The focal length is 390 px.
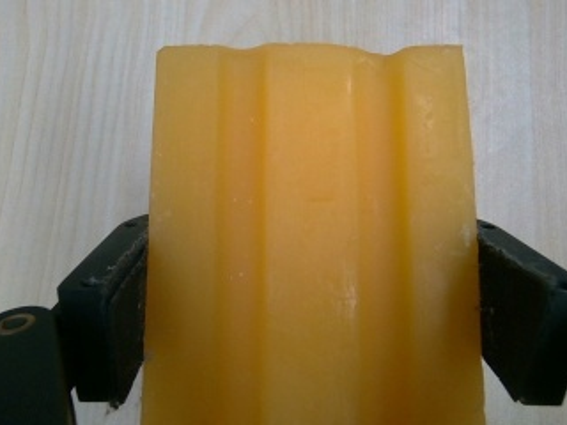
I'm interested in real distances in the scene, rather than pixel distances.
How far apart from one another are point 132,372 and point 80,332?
0.053ft

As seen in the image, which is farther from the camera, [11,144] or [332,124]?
[11,144]

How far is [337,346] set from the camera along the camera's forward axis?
0.234 feet

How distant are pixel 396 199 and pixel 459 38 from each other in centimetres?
14.3

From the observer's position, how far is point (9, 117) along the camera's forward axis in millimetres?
171

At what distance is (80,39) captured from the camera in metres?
0.176

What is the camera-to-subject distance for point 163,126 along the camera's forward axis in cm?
7.6

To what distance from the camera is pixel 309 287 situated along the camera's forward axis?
0.236 feet

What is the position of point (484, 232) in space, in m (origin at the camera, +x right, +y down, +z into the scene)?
(0.043, 0.004, 0.084)

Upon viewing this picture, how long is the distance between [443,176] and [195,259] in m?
0.051

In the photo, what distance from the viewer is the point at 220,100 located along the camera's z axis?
0.252ft

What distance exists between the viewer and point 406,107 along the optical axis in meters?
0.077

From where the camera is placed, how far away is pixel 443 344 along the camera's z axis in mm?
73

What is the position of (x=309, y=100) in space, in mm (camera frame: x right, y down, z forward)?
(5, -22, 76)

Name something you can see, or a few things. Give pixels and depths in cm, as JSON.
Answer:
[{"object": "block", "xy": [310, 177], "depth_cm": 7.4}]

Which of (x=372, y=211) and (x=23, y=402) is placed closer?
(x=23, y=402)

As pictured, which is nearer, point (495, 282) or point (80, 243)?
point (495, 282)

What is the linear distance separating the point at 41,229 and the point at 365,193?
0.501ft
